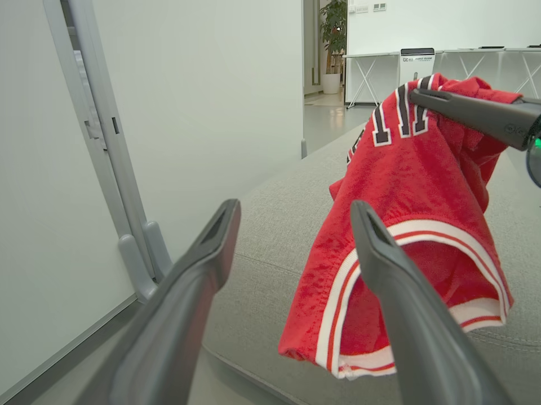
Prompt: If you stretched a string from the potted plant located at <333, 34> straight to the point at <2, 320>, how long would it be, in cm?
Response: 457 cm.

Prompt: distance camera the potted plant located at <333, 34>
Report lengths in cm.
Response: 391 cm.

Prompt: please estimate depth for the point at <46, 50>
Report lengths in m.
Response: 0.47 m.

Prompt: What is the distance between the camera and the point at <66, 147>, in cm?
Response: 53 cm.

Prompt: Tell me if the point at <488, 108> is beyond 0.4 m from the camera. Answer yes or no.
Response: No.

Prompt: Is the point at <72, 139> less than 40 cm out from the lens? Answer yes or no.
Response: No.

